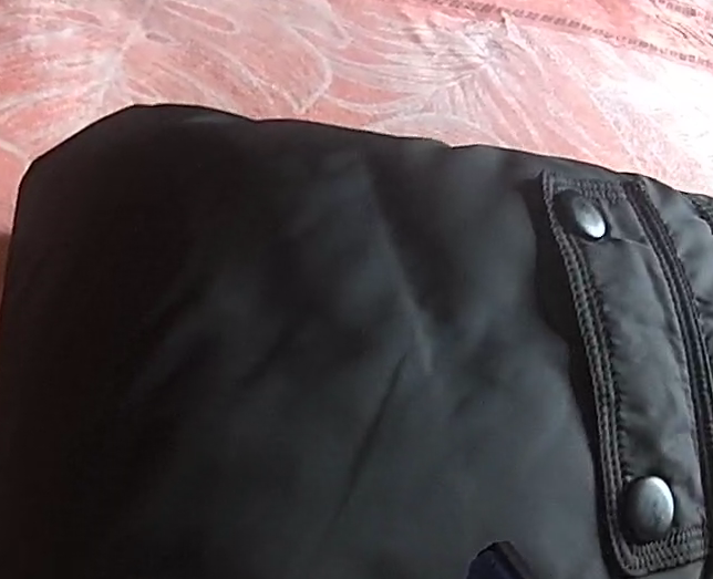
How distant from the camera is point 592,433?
170 mm

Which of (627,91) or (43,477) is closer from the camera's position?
(43,477)

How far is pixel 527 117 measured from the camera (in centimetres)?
40.1

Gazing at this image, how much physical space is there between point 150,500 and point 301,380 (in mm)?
46

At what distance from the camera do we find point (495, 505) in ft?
0.506

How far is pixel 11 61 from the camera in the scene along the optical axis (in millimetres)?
321

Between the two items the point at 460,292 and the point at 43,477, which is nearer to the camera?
the point at 43,477

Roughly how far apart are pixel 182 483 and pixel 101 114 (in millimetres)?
229

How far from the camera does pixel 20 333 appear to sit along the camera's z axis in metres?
0.187

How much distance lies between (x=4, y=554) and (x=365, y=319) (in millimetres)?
112

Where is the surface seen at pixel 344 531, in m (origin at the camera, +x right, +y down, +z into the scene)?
(-0.001, 0.053, 0.143)

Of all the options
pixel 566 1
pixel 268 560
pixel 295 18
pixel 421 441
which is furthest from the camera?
pixel 566 1

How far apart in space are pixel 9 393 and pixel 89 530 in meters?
0.063

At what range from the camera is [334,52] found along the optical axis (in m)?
0.392

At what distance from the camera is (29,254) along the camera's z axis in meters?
0.205

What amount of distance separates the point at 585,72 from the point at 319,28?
199 millimetres

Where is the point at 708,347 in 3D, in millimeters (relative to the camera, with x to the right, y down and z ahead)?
(113, 15, 195)

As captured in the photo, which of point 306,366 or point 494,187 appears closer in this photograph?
point 306,366

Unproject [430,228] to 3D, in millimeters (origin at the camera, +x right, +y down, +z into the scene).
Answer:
(21, -17, 192)

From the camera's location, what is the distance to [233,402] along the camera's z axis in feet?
0.509

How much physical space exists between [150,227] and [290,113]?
0.175 m

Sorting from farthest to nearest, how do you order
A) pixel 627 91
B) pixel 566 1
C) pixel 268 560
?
1. pixel 566 1
2. pixel 627 91
3. pixel 268 560

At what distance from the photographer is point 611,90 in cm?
45.8
